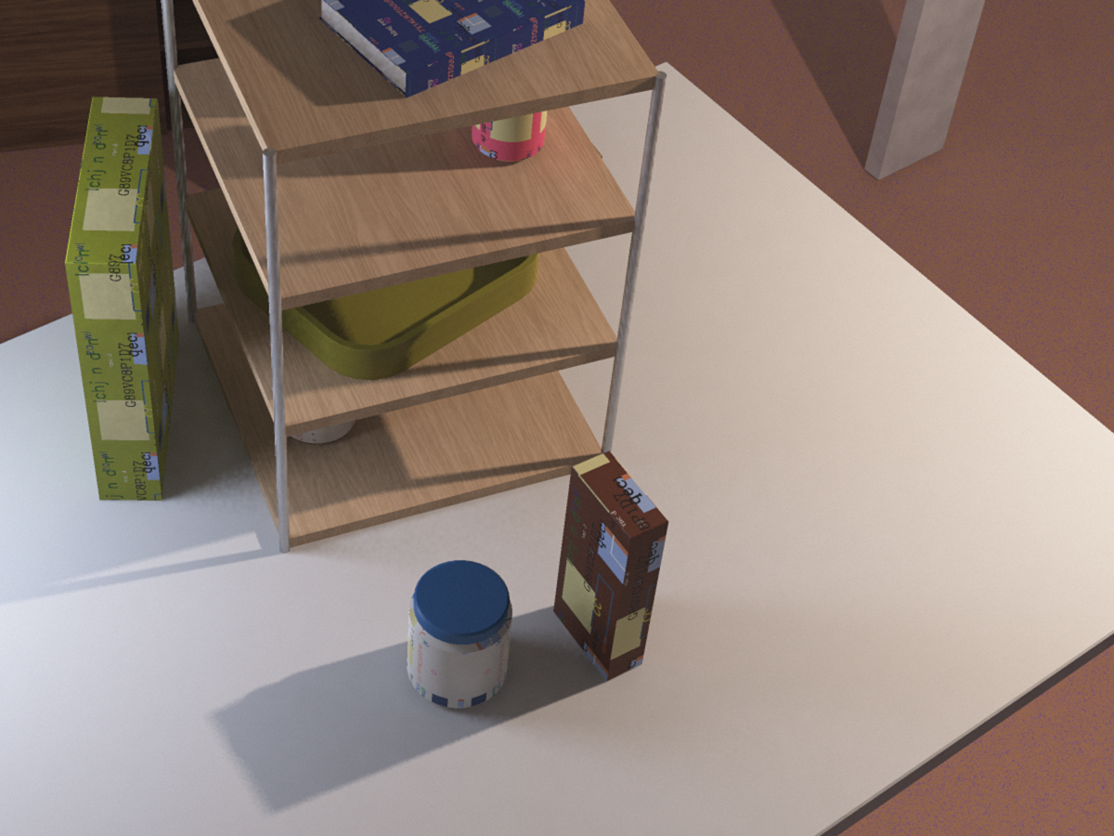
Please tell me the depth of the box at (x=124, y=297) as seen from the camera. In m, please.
1.62

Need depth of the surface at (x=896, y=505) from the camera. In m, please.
1.88

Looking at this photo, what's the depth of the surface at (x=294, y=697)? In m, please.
1.68

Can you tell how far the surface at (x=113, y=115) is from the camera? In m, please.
1.72

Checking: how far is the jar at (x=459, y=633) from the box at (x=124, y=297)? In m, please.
0.39

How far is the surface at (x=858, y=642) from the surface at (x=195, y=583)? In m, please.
0.59

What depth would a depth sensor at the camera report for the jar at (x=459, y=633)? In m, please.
1.61

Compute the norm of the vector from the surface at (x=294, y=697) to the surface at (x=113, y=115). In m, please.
0.53

